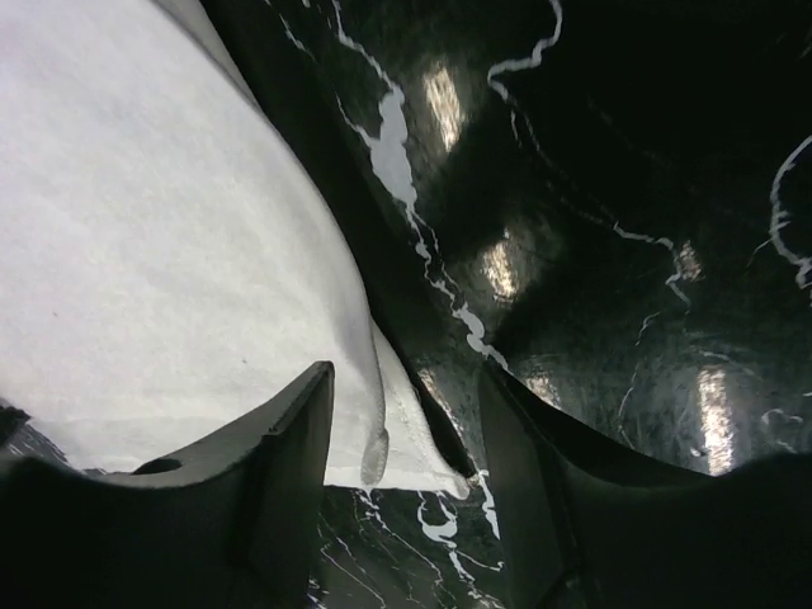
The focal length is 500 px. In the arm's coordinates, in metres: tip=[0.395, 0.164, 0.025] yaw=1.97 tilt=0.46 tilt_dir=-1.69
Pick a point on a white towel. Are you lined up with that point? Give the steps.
White towel: pixel (152, 254)
Where the gripper would land: (424, 344)
Gap right in the image ≈ -0.104 m
Gap up in the image ≈ 0.013 m
Image right, in the arm's axes = (cos(yaw), sin(yaw)) = (cos(1.97), sin(1.97)) = (-0.389, 0.921)
Image up, in the arm's axes = (-sin(yaw), cos(yaw)) = (-0.921, -0.389)
Move = gap right · image right + gap up · image up = -0.104 · (-0.389, 0.921) + 0.013 · (-0.921, -0.389) = (0.028, -0.101) m
Target = tip + move = (0.395, 0.164) + (0.028, -0.101) = (0.423, 0.063) m
Length of the move = √(0.028² + (-0.101)²) = 0.105 m
Lined up (within 0.02 m)? 0.105 ≥ 0.02, so no
